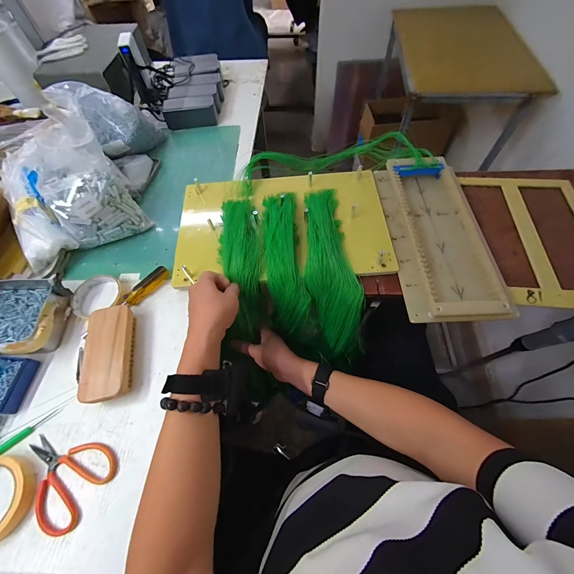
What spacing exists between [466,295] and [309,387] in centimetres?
29.2

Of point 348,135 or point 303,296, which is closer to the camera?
point 303,296

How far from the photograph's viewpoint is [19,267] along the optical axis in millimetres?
521

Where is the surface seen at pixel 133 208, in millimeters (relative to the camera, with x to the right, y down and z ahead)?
(-296, -152, 529)

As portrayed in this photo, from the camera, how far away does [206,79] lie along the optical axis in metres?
0.73

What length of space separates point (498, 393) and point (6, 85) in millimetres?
1660

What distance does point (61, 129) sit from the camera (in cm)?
55.2

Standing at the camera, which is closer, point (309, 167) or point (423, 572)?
point (423, 572)

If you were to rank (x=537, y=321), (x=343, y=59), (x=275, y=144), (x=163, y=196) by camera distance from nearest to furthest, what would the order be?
1. (x=163, y=196)
2. (x=537, y=321)
3. (x=343, y=59)
4. (x=275, y=144)

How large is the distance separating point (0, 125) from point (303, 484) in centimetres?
102.5

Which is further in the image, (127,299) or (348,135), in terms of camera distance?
(348,135)

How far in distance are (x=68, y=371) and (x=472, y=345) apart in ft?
3.78

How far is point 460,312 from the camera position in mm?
401

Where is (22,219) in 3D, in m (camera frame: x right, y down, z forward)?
(-0.454, -0.115, 0.470)

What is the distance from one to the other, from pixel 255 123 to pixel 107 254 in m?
0.47

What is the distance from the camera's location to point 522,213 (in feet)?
1.66

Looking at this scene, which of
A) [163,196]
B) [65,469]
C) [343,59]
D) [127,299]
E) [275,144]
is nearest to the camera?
[65,469]

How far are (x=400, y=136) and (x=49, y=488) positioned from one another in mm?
819

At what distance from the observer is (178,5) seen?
1098 mm

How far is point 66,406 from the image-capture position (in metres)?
0.41

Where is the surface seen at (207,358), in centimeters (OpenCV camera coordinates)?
(-9.9, 8.9, 33.9)

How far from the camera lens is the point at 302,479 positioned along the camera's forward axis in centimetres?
41.6

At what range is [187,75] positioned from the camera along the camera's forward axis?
73.4 centimetres
